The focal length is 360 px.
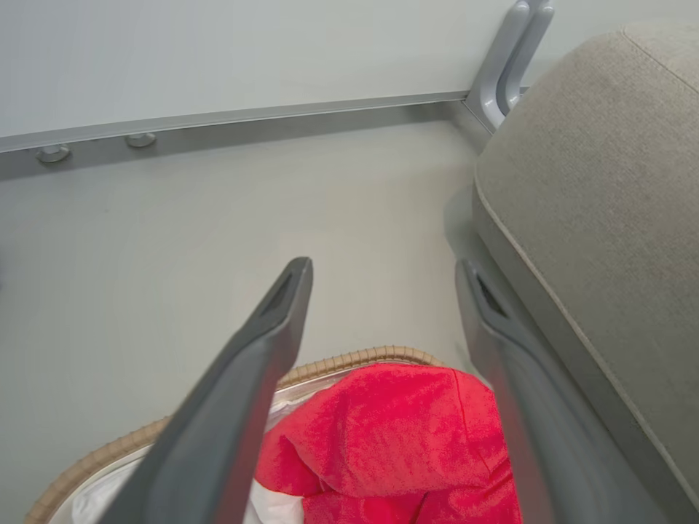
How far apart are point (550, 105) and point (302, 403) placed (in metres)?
0.354

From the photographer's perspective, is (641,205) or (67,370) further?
(67,370)

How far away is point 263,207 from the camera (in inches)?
19.67

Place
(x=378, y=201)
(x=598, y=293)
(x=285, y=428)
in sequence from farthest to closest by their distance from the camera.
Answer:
(x=378, y=201) > (x=598, y=293) > (x=285, y=428)

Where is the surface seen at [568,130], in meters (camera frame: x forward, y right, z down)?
(0.313, 0.207, -0.124)

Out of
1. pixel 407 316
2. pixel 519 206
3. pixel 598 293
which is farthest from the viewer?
pixel 407 316

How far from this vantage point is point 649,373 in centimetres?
29.8

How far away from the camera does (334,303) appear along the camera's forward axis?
44.8 centimetres

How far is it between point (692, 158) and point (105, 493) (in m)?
0.456

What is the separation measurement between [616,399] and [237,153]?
574mm

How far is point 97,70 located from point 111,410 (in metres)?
0.345

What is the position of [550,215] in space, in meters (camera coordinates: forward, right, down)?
(0.349, 0.208, -0.048)

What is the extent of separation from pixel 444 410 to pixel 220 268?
315mm

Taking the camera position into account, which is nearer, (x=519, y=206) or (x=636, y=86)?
(x=636, y=86)

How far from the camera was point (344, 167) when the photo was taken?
569 millimetres

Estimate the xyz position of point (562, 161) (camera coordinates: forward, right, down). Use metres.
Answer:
(0.323, 0.206, -0.097)

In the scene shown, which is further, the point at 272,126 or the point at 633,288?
the point at 272,126

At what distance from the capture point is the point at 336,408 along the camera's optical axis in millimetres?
245

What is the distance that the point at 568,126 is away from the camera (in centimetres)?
31.3

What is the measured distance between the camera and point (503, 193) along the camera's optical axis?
39.7 centimetres

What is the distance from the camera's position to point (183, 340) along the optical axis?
393 millimetres

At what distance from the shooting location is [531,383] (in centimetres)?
6.6

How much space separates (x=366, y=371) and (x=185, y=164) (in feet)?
1.379
